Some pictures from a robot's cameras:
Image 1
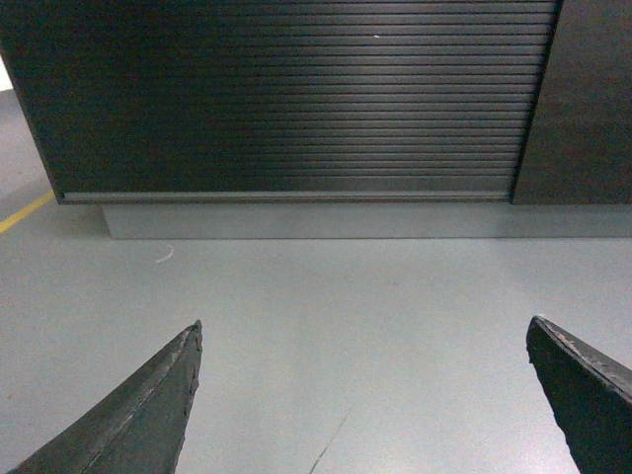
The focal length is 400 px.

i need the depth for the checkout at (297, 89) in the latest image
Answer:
Roughly 1.012 meters.
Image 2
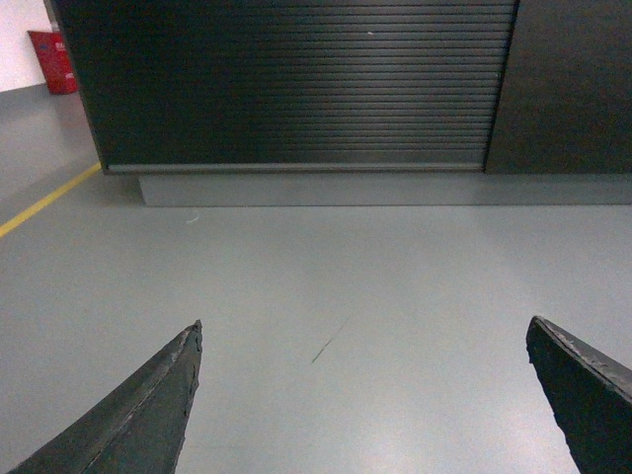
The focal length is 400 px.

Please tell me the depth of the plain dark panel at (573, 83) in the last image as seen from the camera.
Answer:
Roughly 1.203 meters.
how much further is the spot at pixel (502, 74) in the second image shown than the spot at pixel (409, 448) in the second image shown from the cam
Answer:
Roughly 0.535 meters.
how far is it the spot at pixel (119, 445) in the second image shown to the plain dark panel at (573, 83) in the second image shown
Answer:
Roughly 1.485 meters.
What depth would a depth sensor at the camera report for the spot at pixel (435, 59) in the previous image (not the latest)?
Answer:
Roughly 0.968 meters.
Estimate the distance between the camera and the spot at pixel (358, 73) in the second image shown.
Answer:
Roughly 1.233 meters.
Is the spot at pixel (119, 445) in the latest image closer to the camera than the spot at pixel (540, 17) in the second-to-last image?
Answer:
Yes.
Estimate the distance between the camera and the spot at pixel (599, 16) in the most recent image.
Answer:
Roughly 1.114 meters.
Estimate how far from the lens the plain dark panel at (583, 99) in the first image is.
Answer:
Roughly 0.976 meters.
